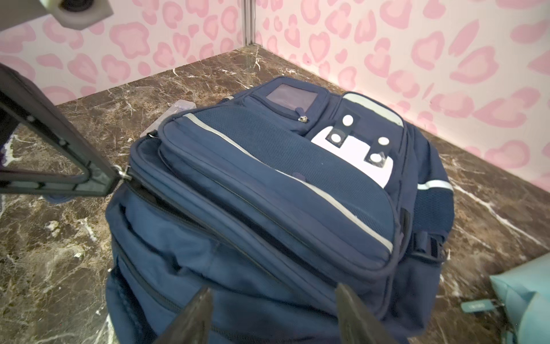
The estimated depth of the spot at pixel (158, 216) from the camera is 15.4 cm.
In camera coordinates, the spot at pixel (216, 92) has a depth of 47.8 cm.
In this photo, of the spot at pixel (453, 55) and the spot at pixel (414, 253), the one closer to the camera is the spot at pixel (414, 253).
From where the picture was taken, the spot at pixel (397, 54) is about 44.5 cm away.
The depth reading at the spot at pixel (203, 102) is 44.8 cm.
